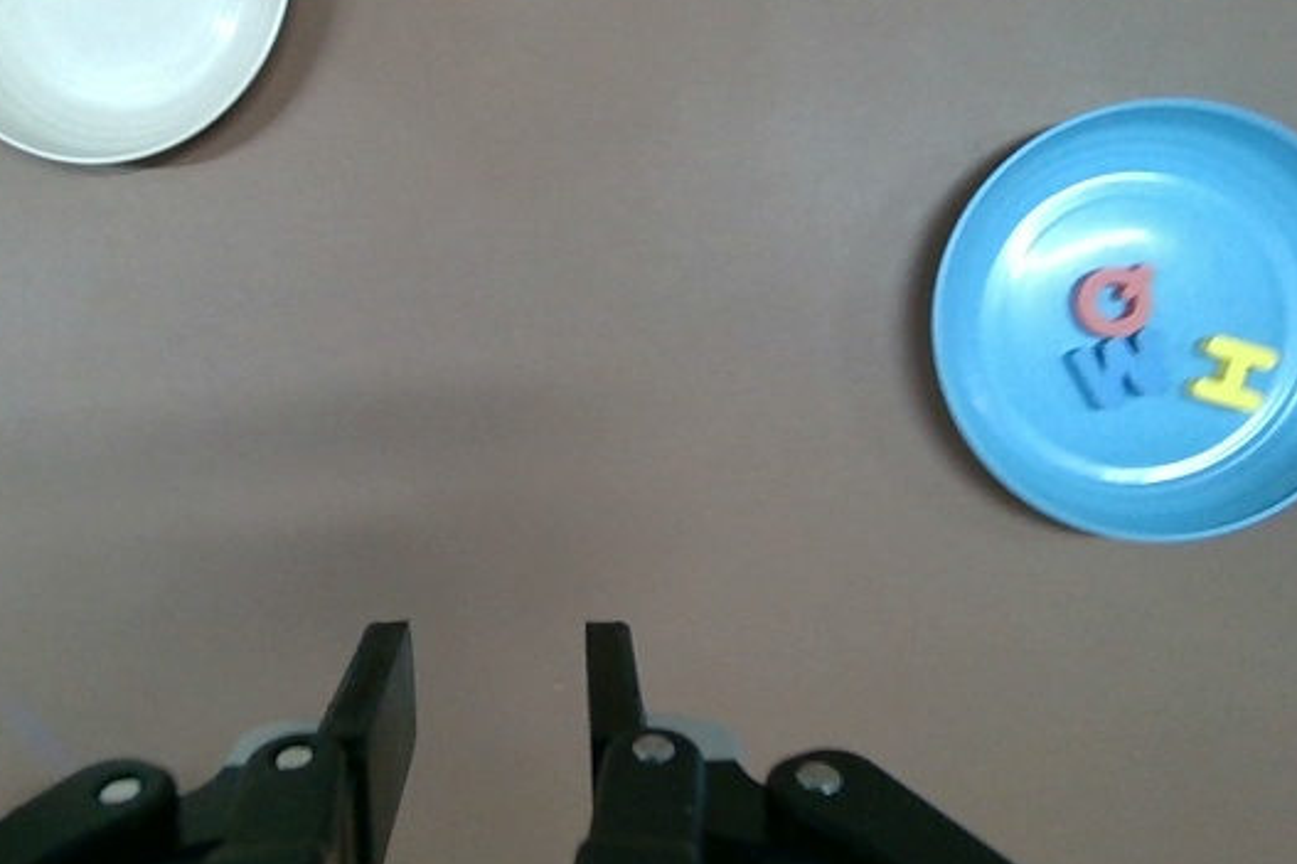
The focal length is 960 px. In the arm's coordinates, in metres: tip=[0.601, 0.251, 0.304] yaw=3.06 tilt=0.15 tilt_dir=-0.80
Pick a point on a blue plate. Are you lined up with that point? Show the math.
Blue plate: at (1047, 441)
Going straight down, the gripper lands at: (601, 430)
Error right in the image ≈ 0.210 m
Error up in the image ≈ -0.005 m
Image right, in the arm's axes = (cos(yaw), sin(yaw)) = (cos(3.06), sin(3.06)) = (-0.997, 0.082)
Image up, in the arm's axes = (-sin(yaw), cos(yaw)) = (-0.082, -0.997)
Move = error right · image right + error up · image up = 0.210 · (-0.997, 0.082) + (-0.005) · (-0.082, -0.997) = (-0.209, 0.022) m
Goal = tip + move = (0.601, 0.251) + (-0.209, 0.022) = (0.392, 0.273) m
Length of the move = √((-0.209)² + 0.022²) = 0.210 m
Lined up (within 0.02 m)? 0.210 ≥ 0.02, so no
